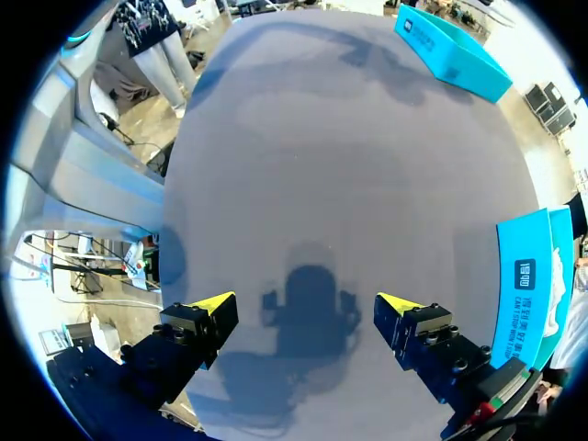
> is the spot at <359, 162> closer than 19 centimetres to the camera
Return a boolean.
false
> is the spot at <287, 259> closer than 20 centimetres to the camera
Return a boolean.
false
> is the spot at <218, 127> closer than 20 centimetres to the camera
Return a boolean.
false
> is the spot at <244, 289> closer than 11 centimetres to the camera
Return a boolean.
false
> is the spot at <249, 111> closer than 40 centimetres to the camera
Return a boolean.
true
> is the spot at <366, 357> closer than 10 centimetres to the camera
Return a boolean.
false
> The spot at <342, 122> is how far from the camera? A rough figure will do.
around 29 centimetres
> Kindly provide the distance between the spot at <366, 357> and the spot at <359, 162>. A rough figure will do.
around 30 centimetres
